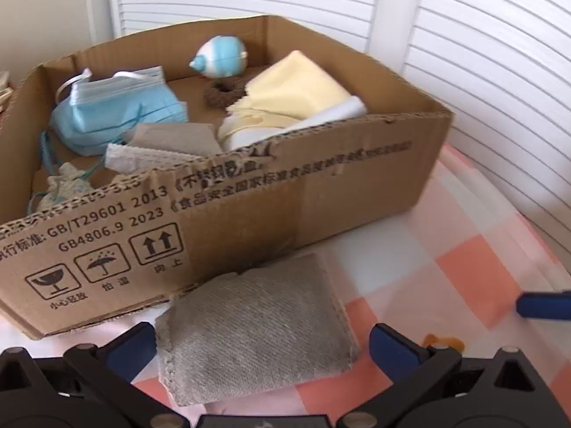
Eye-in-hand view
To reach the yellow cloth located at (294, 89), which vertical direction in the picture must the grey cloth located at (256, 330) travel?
up
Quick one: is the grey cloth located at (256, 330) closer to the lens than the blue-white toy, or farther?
closer
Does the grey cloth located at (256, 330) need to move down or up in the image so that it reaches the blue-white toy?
up
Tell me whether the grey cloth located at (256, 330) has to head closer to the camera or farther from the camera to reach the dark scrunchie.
farther
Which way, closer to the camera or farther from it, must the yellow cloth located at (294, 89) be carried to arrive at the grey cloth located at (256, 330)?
closer
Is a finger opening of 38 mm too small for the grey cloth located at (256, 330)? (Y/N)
Y
